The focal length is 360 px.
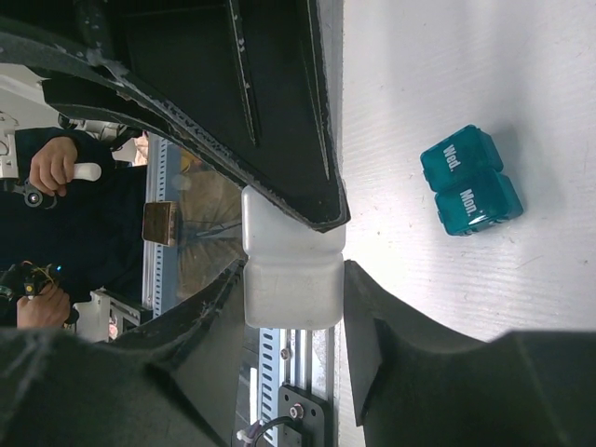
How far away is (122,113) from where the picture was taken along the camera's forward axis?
0.144 metres

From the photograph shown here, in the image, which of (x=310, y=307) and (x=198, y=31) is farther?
(x=310, y=307)

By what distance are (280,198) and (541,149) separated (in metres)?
0.168

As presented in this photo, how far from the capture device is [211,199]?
542 mm

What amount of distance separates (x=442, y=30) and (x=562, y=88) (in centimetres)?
9.3

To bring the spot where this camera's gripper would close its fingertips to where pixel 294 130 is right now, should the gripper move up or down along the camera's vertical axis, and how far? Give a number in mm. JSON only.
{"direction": "up", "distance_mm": 48}

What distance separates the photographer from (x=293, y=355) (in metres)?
0.363

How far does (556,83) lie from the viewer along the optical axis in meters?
0.196

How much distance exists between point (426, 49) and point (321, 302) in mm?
216

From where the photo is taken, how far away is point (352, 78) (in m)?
0.314

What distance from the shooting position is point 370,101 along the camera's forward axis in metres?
0.298

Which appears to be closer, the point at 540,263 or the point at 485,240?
the point at 540,263

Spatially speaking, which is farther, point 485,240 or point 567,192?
point 485,240

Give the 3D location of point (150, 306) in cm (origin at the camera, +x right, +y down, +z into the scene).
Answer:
(-29.2, 15.8, 70.8)

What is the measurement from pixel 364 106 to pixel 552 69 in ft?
0.444

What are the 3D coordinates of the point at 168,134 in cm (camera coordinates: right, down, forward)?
(-5.3, -3.7, 14.6)

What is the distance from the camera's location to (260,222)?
12.8cm

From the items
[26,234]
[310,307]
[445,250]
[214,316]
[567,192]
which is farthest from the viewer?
[26,234]

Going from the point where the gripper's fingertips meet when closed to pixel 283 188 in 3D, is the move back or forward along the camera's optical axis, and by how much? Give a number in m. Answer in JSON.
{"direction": "back", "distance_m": 0.033}

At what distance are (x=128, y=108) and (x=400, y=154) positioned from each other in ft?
0.634

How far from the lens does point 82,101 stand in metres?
0.142

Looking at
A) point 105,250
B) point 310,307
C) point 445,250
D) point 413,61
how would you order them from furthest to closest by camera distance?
point 105,250, point 413,61, point 445,250, point 310,307

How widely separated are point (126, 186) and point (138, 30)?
0.954 meters

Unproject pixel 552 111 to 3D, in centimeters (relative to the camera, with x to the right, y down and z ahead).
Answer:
(13.9, -6.3, 19.7)

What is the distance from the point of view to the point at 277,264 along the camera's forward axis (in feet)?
0.427

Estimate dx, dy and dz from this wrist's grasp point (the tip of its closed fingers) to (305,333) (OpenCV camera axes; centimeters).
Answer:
(0.8, 8.7, 20.2)

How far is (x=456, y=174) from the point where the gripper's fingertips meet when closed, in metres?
0.124
